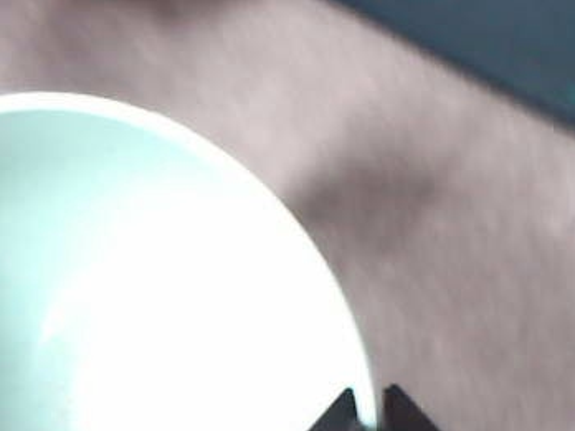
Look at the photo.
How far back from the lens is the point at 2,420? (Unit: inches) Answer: The point at 2,420 sits about 6.2 inches away.
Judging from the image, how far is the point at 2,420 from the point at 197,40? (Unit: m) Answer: Looks like 0.153 metres.
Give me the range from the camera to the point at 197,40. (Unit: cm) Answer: Roughly 26.8 centimetres.
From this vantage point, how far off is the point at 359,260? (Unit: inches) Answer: It's 9.0 inches away.
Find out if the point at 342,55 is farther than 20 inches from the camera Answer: no
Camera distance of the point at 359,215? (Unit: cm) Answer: That's 23.3 centimetres.
